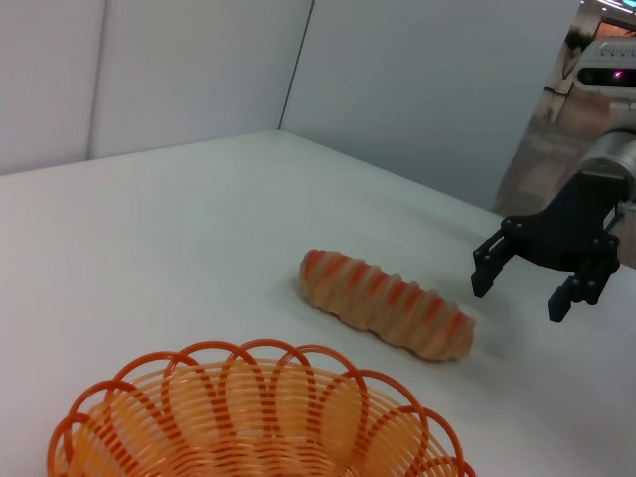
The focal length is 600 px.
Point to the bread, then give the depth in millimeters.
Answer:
[388, 303], 444 millimeters

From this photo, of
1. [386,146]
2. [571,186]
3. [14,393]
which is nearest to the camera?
[14,393]

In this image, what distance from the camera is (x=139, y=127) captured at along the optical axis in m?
0.659

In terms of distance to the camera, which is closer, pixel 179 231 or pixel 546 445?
pixel 546 445

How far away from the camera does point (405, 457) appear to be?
32.1cm

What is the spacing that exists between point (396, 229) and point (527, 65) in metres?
0.379

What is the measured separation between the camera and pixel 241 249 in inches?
20.54

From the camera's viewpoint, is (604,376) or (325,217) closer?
(604,376)

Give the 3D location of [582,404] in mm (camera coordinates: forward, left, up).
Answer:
(447, -198, -120)

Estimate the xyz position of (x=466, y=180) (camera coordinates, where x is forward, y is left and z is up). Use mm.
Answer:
(957, -244, 96)

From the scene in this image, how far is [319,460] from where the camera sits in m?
0.319

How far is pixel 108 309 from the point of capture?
0.389m

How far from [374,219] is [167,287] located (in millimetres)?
318

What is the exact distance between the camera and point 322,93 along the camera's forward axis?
0.946 meters

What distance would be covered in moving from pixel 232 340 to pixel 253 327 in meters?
0.025

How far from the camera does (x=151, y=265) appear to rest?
1.488 ft

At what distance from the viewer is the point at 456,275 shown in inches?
23.89

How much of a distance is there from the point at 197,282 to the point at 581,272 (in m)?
0.278
